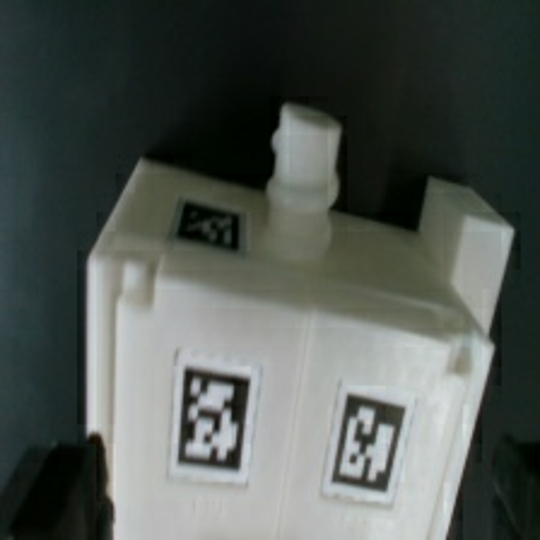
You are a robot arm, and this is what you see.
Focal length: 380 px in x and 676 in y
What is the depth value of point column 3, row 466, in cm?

approximately 17.7 cm

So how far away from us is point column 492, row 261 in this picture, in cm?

approximately 14.3 cm

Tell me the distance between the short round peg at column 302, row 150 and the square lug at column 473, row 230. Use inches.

approximately 2.7 in

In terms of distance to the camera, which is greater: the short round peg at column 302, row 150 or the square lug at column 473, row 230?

the square lug

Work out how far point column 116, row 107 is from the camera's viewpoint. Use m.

approximately 0.147 m

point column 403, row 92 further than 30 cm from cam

no

